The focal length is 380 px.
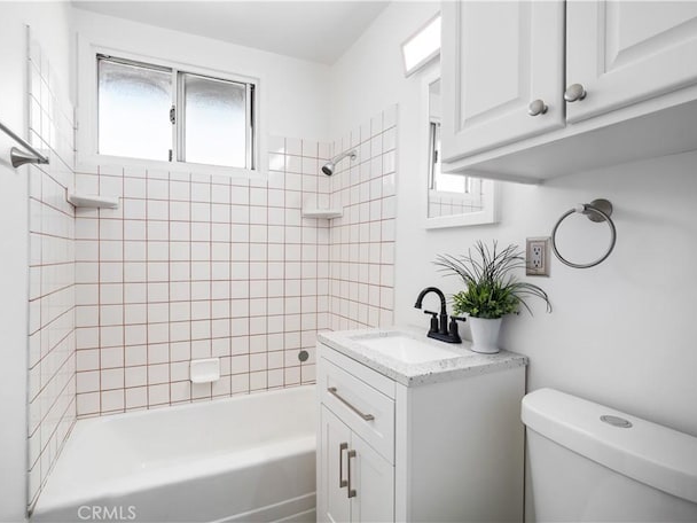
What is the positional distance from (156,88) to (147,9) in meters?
0.40

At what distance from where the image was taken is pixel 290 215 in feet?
8.10

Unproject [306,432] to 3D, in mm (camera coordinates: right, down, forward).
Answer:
(-254, 1043, 2336)

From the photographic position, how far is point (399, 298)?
184 centimetres

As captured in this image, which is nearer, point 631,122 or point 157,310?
point 631,122

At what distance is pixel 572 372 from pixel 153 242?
81.7 inches

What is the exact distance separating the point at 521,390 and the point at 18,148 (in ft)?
5.60

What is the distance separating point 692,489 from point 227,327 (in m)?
2.13

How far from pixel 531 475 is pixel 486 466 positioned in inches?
4.7

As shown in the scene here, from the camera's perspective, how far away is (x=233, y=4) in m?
1.93

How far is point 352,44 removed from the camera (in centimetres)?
227

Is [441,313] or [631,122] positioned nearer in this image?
[631,122]

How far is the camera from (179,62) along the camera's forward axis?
221cm

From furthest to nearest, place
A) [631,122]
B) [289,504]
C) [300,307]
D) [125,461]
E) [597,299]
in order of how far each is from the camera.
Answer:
1. [300,307]
2. [125,461]
3. [289,504]
4. [597,299]
5. [631,122]

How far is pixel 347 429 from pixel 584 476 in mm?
700

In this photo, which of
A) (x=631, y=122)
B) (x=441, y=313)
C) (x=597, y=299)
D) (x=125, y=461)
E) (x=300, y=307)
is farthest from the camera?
(x=300, y=307)

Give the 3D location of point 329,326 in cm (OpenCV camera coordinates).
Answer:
(-12, 43, 253)

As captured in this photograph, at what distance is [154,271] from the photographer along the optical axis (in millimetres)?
2157

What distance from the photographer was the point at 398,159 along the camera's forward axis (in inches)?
72.5

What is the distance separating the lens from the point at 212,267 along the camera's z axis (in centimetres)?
228

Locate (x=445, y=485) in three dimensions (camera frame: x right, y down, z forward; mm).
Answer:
(268, 619, 1057)

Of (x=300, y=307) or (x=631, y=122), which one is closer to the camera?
(x=631, y=122)

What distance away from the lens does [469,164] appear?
0.98 metres
